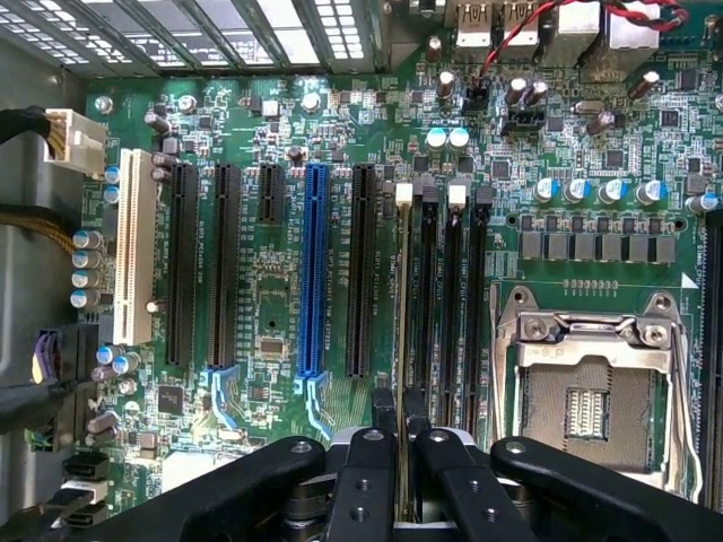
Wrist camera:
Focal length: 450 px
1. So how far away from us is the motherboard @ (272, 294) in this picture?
The camera is 199mm from the motherboard @ (272, 294).
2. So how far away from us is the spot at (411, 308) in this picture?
The camera is 189mm from the spot at (411, 308).
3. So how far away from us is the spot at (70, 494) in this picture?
The camera is 196mm from the spot at (70, 494).
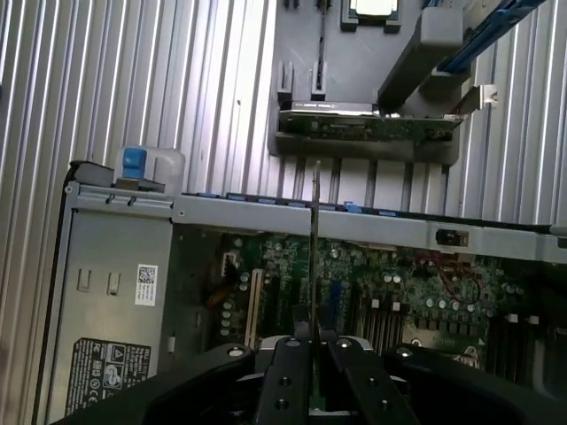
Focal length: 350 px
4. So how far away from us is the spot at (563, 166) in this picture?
The camera is 374mm from the spot at (563, 166).
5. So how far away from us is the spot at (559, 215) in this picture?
The camera is 370mm from the spot at (559, 215).
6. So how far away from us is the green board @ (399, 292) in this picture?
The camera is 356mm from the green board @ (399, 292).
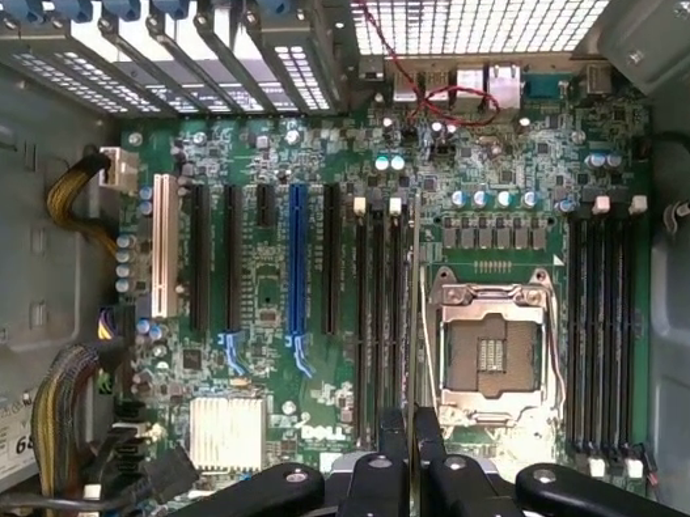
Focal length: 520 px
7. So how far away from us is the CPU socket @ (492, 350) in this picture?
The camera is 297mm from the CPU socket @ (492, 350).
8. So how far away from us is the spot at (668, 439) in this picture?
The camera is 267mm from the spot at (668, 439).
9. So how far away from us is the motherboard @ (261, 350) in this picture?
The camera is 315mm from the motherboard @ (261, 350).
